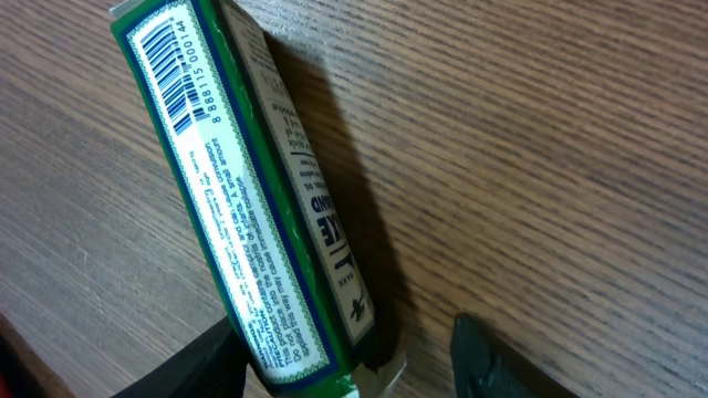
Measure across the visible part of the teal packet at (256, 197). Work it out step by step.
Real span ~ 3.2 cm
Edges: (193, 225), (319, 170)
Span in pixels = sqrt((319 - 193)**2 + (225 - 170)**2) = 137 px
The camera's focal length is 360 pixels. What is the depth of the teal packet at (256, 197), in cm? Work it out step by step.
Distance = focal length * real span / span in pixels = 360 * 3.2 / 137 = 8.4 cm
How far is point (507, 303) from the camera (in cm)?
9.3
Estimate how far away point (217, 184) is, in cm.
7.7
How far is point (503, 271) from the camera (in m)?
0.093
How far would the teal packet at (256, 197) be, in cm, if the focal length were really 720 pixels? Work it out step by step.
Distance = focal length * real span / span in pixels = 720 * 3.2 / 137 = 16.8 cm
